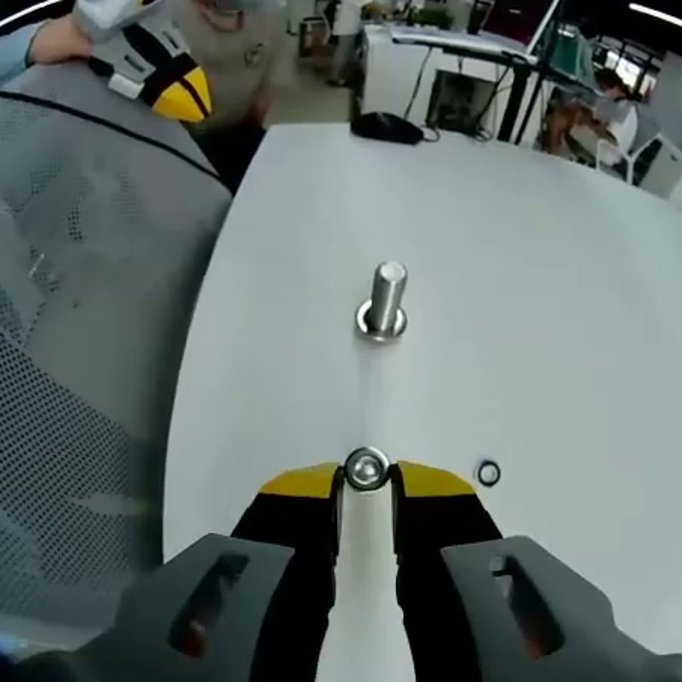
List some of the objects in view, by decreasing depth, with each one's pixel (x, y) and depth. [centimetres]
black computer mouse: [389, 127]; 41.6 cm
silver metal bolt: [383, 318]; 21.6 cm
silver metal bolt: [366, 468]; 12.5 cm

